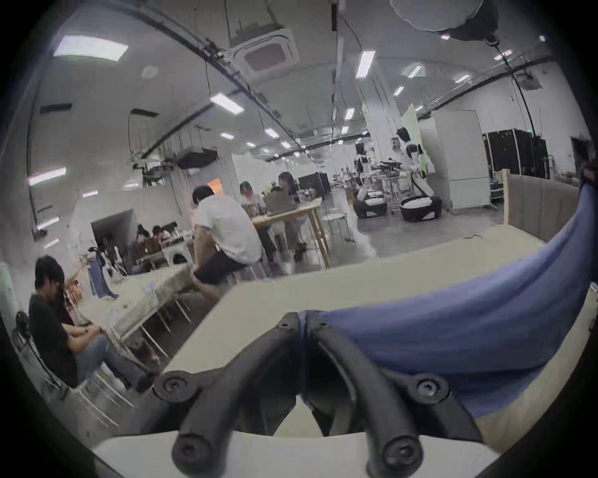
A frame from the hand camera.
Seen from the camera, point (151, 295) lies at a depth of 1.1 meters.
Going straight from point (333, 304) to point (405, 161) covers 2.6 meters.
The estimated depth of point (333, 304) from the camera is 0.7 meters.
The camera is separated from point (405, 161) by 2.2 meters.
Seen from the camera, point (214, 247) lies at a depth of 1.4 meters.
